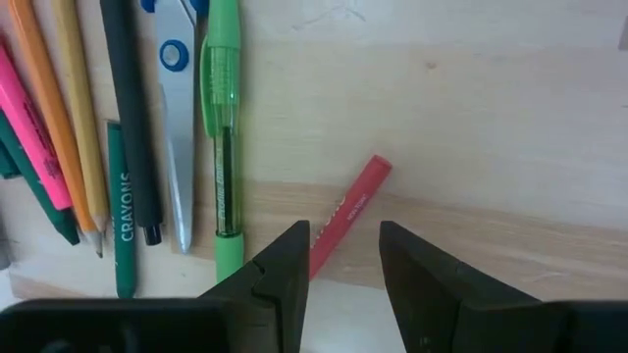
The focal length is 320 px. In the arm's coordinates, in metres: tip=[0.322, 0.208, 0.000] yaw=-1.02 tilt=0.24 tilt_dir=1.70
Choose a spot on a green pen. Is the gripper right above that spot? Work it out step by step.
Green pen: at (221, 43)
Going straight down, the gripper lands at: (348, 221)
Gap right in the image ≈ -0.046 m
Gap up in the image ≈ 0.062 m
Image right, in the arm's axes = (cos(yaw), sin(yaw)) = (cos(-1.02), sin(-1.02)) = (0.523, -0.852)
Image up, in the arm's axes = (-sin(yaw), cos(yaw)) = (0.852, 0.523)
Move = gap right × image right + gap up × image up = -0.046 × (0.523, -0.852) + 0.062 × (0.852, 0.523) = (0.029, 0.072) m
Goal = tip + move = (0.322, 0.208) + (0.029, 0.072) = (0.351, 0.280) m
Distance to move = √(0.029² + 0.072²) = 0.078 m
Lined up (within 0.02 m)? 0.078 ≥ 0.02, so no
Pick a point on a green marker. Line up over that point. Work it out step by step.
Green marker: at (62, 217)
Going straight down, the gripper lands at: (348, 221)
Gap right in the image ≈ -0.134 m
Gap up in the image ≈ -0.009 m
Image right, in the arm's axes = (cos(yaw), sin(yaw)) = (cos(-1.02), sin(-1.02)) = (0.523, -0.852)
Image up, in the arm's axes = (-sin(yaw), cos(yaw)) = (0.852, 0.523)
Move = gap right × image right + gap up × image up = -0.134 × (0.523, -0.852) + (-0.009) × (0.852, 0.523) = (-0.078, 0.109) m
Goal = tip + move = (0.322, 0.208) + (-0.078, 0.109) = (0.244, 0.317) m
Distance to move = √((-0.078)² + 0.109²) = 0.134 m
Lined up before the move (within 0.02 m)? 0.134 ≥ 0.02, so no
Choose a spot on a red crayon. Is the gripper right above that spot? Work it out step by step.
Red crayon: at (365, 186)
Going straight down, the gripper lands at: (348, 221)
Gap right in the image ≈ 0.005 m
Gap up in the image ≈ 0.014 m
Image right, in the arm's axes = (cos(yaw), sin(yaw)) = (cos(-1.02), sin(-1.02)) = (0.523, -0.852)
Image up, in the arm's axes = (-sin(yaw), cos(yaw)) = (0.852, 0.523)
Move = gap right × image right + gap up × image up = 0.005 × (0.523, -0.852) + 0.014 × (0.852, 0.523) = (0.015, 0.003) m
Goal = tip + move = (0.322, 0.208) + (0.015, 0.003) = (0.337, 0.211) m
Distance to move = √(0.015² + 0.003²) = 0.015 m
Lined up (within 0.02 m)? 0.015 < 0.02, so yes
